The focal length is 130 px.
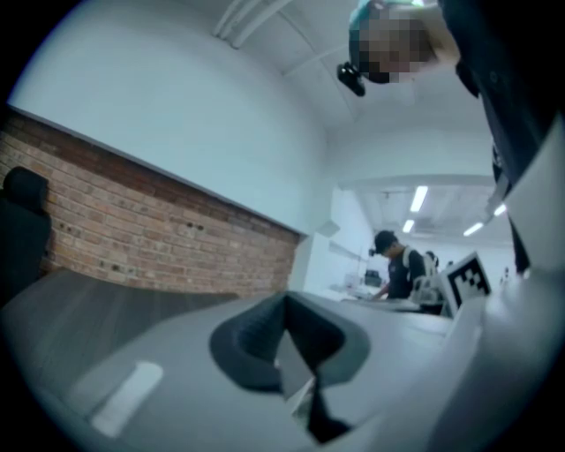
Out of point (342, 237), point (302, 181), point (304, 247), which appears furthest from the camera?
point (342, 237)

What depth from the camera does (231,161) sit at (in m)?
0.76

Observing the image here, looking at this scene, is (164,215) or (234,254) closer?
(164,215)

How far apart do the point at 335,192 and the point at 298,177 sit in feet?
1.63

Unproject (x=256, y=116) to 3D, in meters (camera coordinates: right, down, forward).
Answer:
(-0.214, -0.865, 0.858)

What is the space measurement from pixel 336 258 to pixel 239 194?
2304 millimetres

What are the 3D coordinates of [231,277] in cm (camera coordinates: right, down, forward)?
(-39.0, 38.7, 92.3)

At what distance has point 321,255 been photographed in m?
1.54

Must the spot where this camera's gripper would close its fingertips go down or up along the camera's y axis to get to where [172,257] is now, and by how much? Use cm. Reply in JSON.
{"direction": "down", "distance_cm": 13.0}

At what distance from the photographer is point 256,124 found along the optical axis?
2.846 feet

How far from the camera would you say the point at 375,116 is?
1.30 m

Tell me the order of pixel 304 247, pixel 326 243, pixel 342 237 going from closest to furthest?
pixel 304 247 < pixel 326 243 < pixel 342 237

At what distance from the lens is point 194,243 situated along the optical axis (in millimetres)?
734

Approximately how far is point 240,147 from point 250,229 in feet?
1.98

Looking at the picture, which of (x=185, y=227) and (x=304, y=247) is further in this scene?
(x=304, y=247)

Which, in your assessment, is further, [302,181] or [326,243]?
[326,243]

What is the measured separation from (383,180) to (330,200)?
0.64m

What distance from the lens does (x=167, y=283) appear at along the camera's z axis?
23.60 inches

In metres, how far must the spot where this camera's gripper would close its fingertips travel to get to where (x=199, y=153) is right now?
0.83

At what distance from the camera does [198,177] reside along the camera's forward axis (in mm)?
622

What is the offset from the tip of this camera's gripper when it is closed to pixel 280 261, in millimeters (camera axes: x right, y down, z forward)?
(-43, 305, 1196)

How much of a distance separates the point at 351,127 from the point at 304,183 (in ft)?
4.11

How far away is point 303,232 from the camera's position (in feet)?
4.46

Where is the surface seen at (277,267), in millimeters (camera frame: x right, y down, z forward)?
(-60, 406, 1280)

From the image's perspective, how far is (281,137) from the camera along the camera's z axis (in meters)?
1.06

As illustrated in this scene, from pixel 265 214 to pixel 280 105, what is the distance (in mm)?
1095

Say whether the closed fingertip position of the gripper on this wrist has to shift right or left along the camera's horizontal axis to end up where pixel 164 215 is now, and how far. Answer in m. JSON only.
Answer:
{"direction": "left", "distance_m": 0.678}
